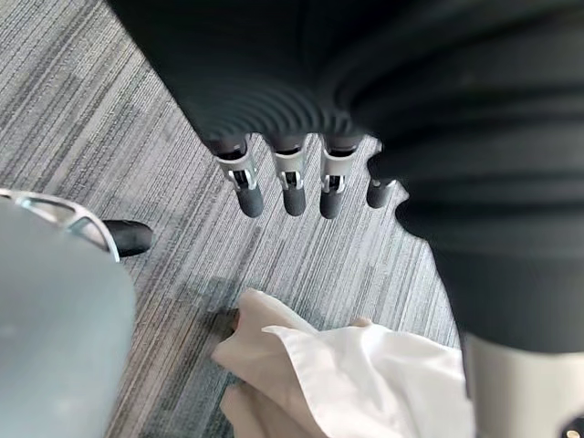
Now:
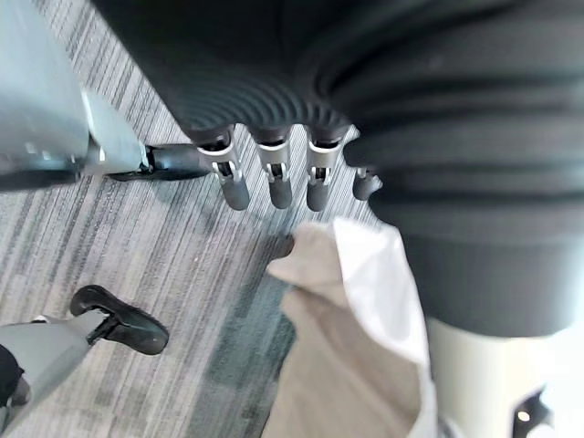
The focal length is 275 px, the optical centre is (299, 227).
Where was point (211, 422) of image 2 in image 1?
out of view
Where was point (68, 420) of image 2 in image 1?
out of view
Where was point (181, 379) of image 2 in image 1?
out of view
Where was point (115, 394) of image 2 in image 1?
out of view
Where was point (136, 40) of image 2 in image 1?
on the gripper
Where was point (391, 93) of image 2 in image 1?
on the gripper
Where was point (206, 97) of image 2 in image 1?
on the gripper
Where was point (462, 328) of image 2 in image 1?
on the gripper
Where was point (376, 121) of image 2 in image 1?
on the gripper
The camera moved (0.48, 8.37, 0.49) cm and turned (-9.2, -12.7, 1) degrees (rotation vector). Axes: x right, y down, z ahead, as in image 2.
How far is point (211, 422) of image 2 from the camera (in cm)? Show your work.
Match in image 1: out of view, so can't triangulate
Depth ≈ 61.4 cm
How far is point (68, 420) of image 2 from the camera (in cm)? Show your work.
Match in image 1: out of view, so can't triangulate
Depth ≈ 55.3 cm
